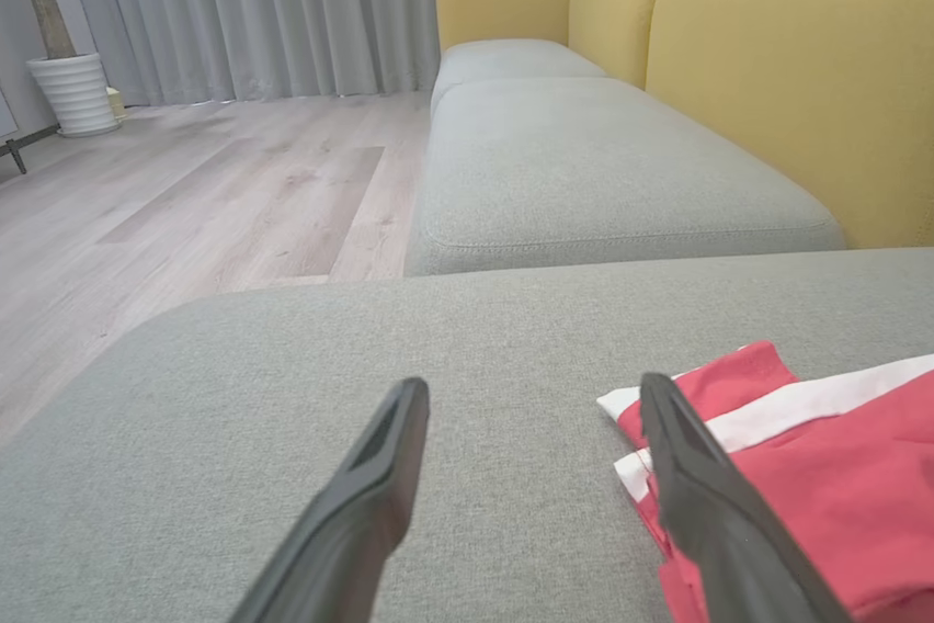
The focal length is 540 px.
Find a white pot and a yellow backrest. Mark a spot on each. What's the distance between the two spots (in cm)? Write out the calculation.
White pot: at (76, 91), depth ≈ 259.9 cm
Yellow backrest: at (926, 81), depth ≈ 58.7 cm
Offset across the image ≈ 291.1 cm
Depth offset = 259.9 - 58.7 = 201.2 cm
Straight-line distance = √(offset across the image² + depth offset²) = √(291.1² + 201.2²) = 353.9 cm
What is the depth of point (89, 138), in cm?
261.5
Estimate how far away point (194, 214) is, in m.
1.68
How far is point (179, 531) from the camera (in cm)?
25.1
